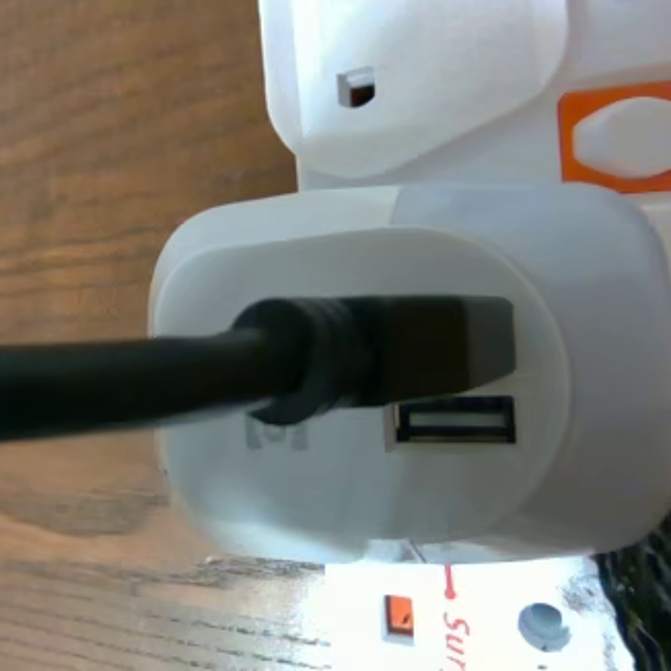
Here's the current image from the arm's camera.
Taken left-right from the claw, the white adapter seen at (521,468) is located 3.0 cm to the right.
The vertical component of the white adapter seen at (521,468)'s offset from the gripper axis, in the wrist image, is 2.8 cm up.
